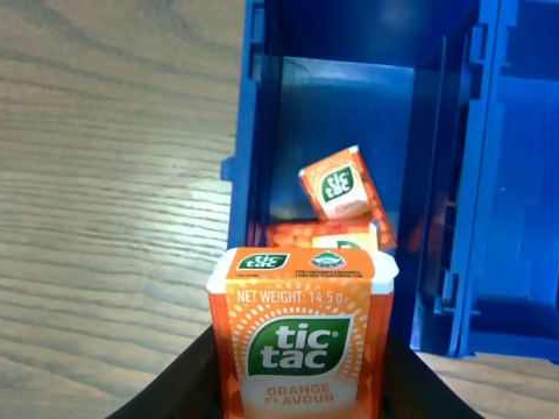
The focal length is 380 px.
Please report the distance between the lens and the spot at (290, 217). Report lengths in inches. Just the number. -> 9.2
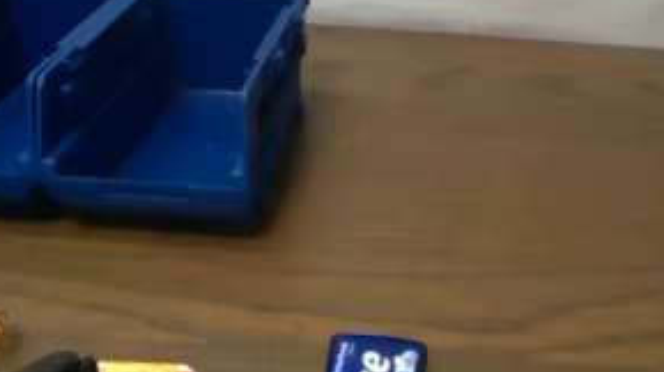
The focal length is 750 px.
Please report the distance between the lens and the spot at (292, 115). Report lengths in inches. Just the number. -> 18.0
